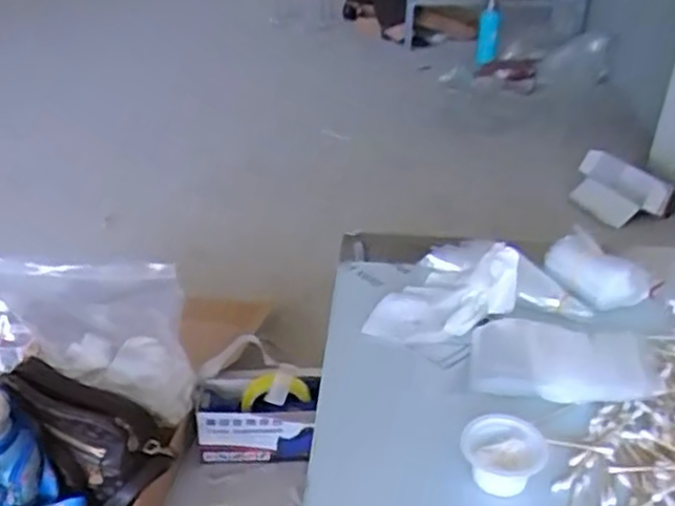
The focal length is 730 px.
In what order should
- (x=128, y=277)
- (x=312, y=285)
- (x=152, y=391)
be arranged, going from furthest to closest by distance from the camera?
(x=312, y=285)
(x=152, y=391)
(x=128, y=277)

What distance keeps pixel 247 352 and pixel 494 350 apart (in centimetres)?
71.3

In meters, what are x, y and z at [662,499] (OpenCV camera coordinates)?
(0.203, 0.154, 0.456)

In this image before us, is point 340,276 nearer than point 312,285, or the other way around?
point 340,276

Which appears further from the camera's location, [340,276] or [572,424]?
[340,276]

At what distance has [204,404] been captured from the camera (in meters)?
1.077

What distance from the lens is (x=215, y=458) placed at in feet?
3.586

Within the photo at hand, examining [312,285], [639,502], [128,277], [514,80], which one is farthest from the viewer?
[514,80]

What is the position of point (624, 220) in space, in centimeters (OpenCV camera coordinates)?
(69.0, -7.7, 175.7)

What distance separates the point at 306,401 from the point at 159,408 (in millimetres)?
210

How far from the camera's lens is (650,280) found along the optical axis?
673mm

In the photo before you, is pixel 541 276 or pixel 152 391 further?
pixel 152 391

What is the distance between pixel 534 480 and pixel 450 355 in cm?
13.6

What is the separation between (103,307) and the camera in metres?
0.971

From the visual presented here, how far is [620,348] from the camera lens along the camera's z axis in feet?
1.809

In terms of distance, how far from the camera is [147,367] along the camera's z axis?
103.1 centimetres

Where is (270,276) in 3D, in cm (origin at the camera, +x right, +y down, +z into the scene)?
(-15.8, 5.6, 170.3)

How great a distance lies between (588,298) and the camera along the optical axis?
0.640m

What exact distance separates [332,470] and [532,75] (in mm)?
2077

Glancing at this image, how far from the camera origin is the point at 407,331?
24.40 inches

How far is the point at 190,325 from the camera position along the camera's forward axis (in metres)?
1.481

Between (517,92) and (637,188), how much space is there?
67.2cm

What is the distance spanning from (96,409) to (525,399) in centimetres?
62.1
